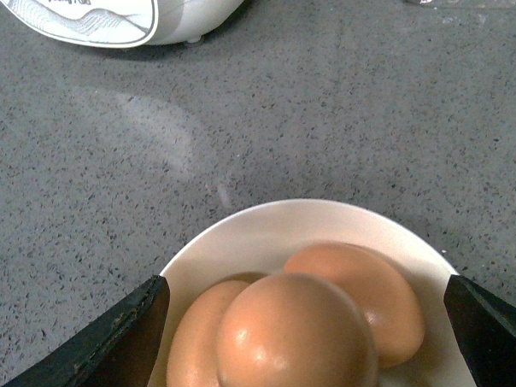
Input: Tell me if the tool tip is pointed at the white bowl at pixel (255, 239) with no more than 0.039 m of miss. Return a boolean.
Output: True
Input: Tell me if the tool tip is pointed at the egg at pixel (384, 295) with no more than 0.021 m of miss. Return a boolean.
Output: False
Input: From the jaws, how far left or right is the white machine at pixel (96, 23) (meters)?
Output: 0.138 m to the left.
